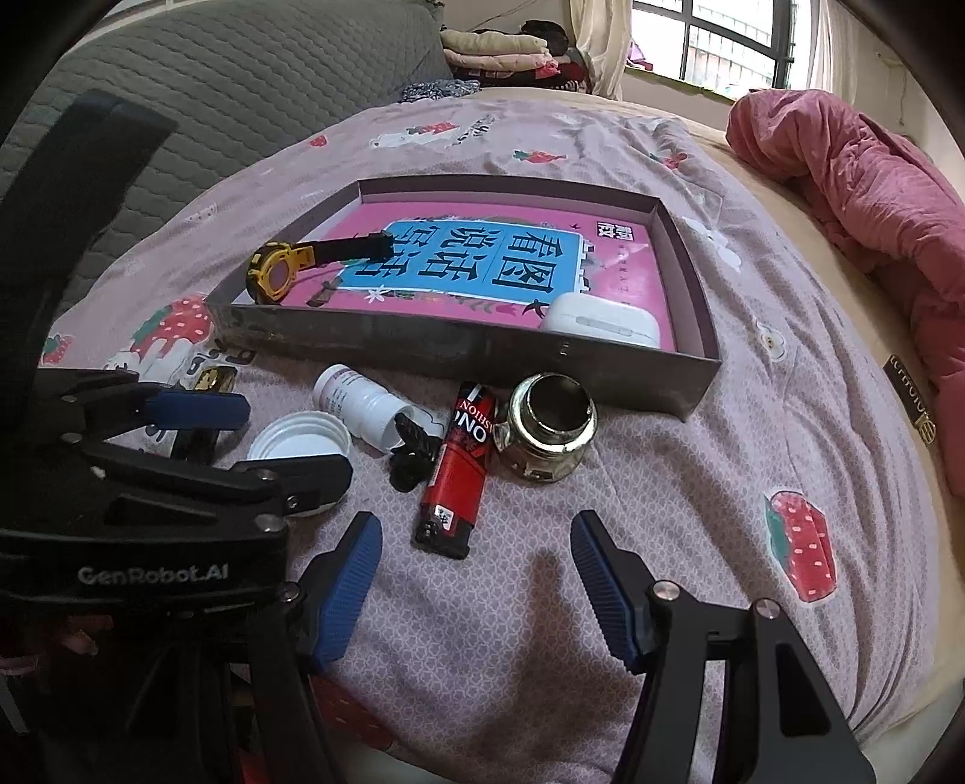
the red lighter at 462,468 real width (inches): 0.9
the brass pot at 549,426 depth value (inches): 5.3
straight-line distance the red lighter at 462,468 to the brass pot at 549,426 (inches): 1.5
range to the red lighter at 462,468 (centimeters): 14.7
